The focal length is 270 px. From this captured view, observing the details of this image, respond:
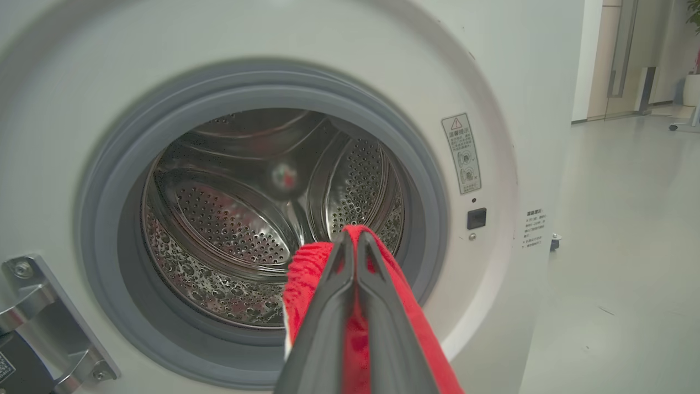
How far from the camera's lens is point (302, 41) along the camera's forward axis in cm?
18.1

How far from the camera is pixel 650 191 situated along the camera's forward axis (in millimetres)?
1223

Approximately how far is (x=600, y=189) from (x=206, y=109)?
5.809 feet

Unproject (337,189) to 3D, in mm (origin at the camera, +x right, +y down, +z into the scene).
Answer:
(-27, -15, 573)

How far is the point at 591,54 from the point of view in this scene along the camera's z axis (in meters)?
2.176

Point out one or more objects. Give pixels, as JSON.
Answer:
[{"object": "metal hinge bracket", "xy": [46, 324]}]

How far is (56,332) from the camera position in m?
0.204

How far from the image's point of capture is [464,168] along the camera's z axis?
0.253m

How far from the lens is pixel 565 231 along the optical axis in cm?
103.4

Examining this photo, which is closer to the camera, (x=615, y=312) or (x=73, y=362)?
(x=73, y=362)

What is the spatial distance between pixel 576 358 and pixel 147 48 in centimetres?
86.5

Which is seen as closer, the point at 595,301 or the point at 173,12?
the point at 173,12

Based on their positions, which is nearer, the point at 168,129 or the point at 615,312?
the point at 168,129

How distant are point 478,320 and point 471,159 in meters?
0.188

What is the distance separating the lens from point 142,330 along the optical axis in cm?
22.7

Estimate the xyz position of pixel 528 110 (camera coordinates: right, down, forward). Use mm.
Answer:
(154, -75, 228)

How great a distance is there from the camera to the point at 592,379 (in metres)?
0.520

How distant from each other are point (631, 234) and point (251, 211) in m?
1.304
